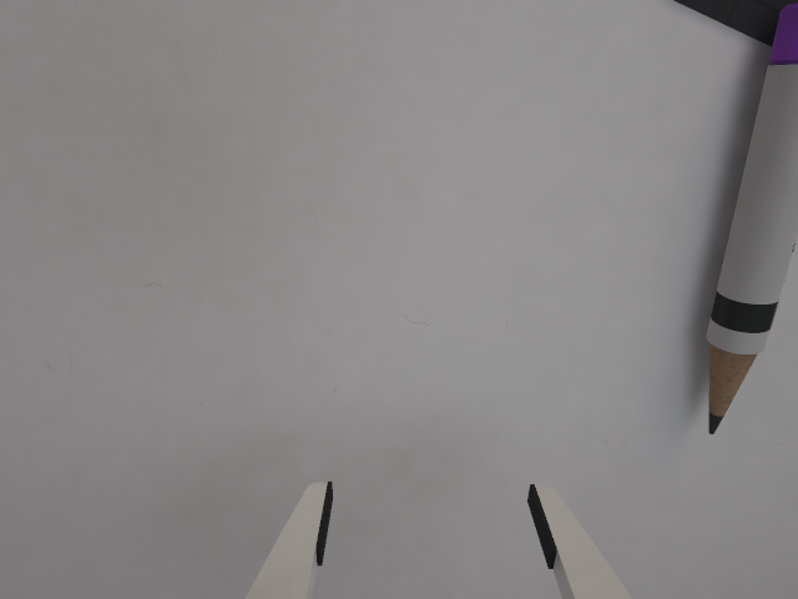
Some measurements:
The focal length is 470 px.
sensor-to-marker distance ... 13 cm
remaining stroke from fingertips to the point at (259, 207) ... 4 cm
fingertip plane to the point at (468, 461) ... 4 cm
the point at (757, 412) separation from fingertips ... 13 cm
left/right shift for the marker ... Right: 9 cm
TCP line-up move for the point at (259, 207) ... Left: 5 cm, then up: 7 cm
